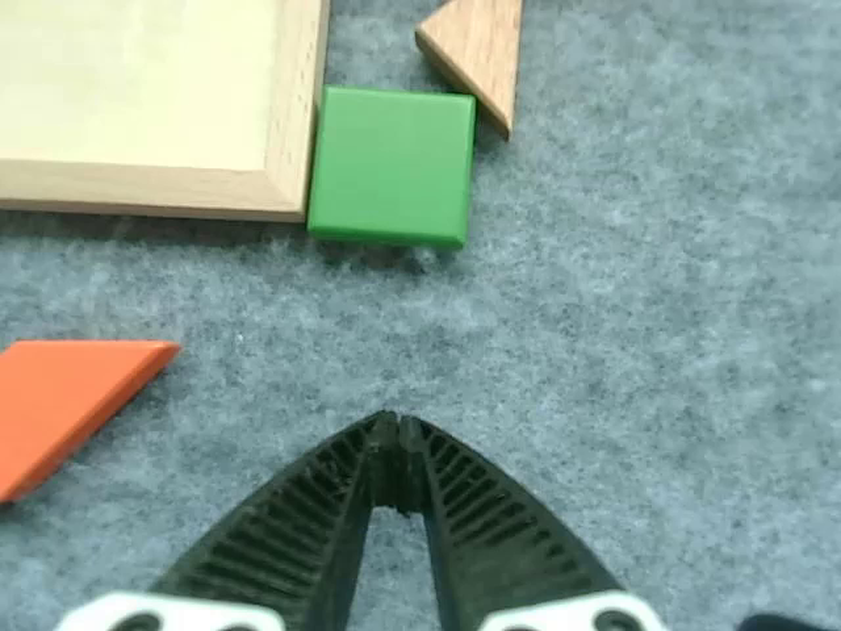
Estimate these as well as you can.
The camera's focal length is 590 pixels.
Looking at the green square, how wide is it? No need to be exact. Around 35 millimeters
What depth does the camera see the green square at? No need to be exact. Around 132 millimeters
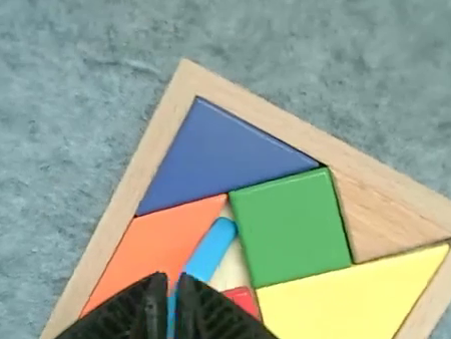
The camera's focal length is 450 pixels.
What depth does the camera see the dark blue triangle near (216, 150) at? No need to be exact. Around 160 millimeters
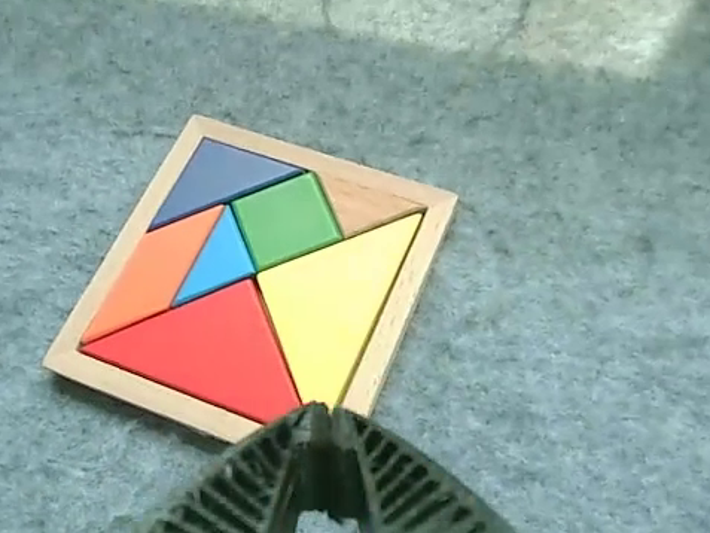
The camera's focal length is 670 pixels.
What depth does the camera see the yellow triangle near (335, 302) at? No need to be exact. Around 250 millimeters
